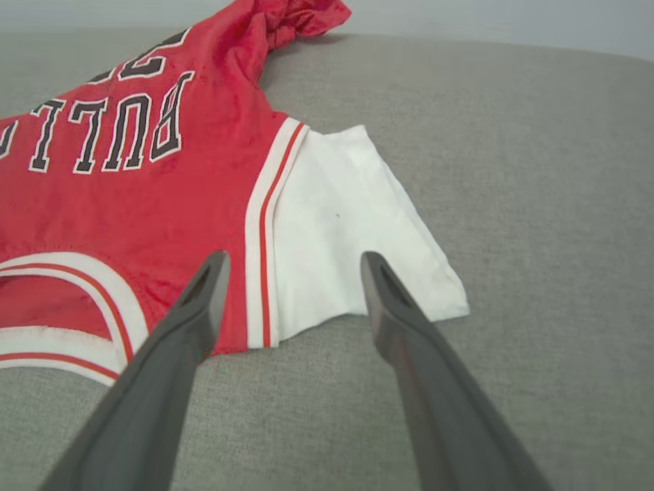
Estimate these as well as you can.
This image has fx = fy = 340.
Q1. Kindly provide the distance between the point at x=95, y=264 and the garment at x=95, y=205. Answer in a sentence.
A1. It's about 1.7 in.

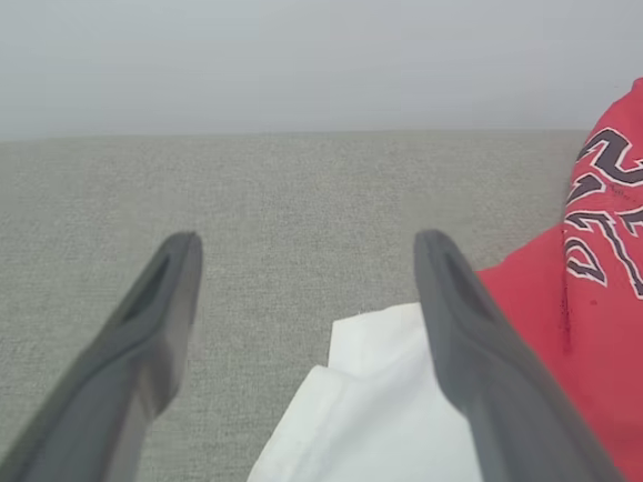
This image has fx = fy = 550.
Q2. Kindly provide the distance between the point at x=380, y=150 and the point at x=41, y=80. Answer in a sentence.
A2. It's about 15.6 in.

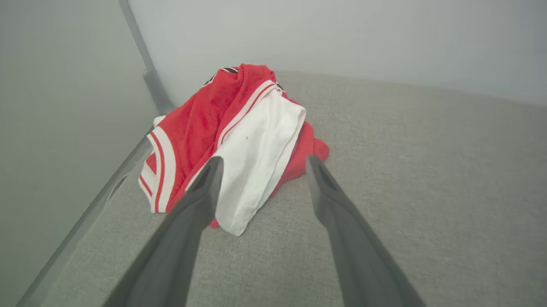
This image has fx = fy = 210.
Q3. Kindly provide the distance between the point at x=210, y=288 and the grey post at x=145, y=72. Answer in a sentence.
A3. It's about 27.0 in.

